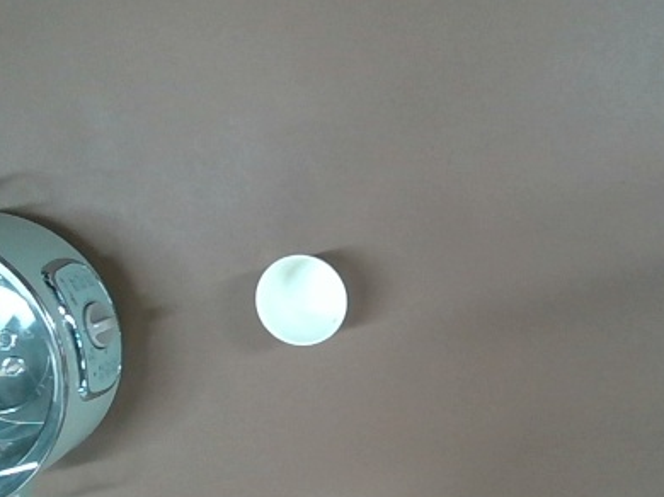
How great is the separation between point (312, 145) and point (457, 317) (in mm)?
214

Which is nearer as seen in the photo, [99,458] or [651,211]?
[651,211]

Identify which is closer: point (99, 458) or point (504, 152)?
point (504, 152)

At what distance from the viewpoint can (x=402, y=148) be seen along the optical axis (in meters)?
0.622

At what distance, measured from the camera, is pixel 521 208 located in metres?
0.620

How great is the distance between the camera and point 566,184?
2.019 ft

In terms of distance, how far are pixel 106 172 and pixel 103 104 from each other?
62 mm

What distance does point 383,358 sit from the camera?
64.0 cm

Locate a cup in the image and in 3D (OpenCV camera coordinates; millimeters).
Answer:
(302, 302), at (-26, 48, 578)

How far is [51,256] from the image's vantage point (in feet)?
1.884

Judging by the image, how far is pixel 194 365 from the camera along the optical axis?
0.653 meters

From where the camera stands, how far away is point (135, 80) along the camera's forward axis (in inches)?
24.86

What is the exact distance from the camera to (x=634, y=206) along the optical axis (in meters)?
0.614

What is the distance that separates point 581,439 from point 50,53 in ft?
2.064

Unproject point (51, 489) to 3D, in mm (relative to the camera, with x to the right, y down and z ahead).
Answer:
(-290, 250, 672)

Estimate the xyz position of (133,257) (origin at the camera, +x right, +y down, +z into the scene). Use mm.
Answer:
(-191, 10, 647)

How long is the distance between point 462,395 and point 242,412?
220 mm
